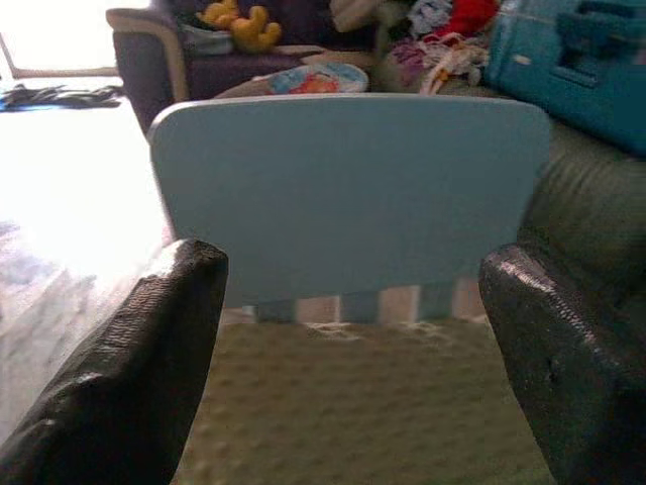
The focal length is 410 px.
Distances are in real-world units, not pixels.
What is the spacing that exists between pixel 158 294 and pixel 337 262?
318mm

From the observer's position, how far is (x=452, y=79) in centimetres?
117.5

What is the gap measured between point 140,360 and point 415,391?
1.112 feet

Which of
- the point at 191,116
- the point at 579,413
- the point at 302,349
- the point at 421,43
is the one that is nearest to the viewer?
the point at 579,413

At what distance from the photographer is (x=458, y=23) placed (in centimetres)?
124.8

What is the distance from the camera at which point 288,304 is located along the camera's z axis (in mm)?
396

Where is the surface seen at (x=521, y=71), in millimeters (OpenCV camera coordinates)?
(463, -414, 988)

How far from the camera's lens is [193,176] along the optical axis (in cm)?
32.0

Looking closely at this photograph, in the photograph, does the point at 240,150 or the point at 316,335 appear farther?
the point at 316,335

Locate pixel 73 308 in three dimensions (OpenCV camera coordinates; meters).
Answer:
(-0.571, 0.146, 0.919)

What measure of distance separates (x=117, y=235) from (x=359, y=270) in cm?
95.7

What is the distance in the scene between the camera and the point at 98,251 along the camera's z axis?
42.42 inches

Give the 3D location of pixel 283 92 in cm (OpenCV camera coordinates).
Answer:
(-15.9, -53.0, 144.9)

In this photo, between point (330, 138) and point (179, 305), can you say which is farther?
point (330, 138)

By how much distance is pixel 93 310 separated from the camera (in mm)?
918

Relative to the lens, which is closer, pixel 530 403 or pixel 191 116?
pixel 530 403

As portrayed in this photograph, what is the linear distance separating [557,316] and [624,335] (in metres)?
0.010

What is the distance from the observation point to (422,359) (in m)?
0.388

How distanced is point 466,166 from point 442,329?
16.6cm

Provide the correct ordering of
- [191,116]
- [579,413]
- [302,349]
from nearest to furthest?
[579,413], [191,116], [302,349]

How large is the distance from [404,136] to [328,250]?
120 millimetres

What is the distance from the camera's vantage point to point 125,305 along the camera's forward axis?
0.226 ft

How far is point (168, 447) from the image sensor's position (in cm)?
6.9
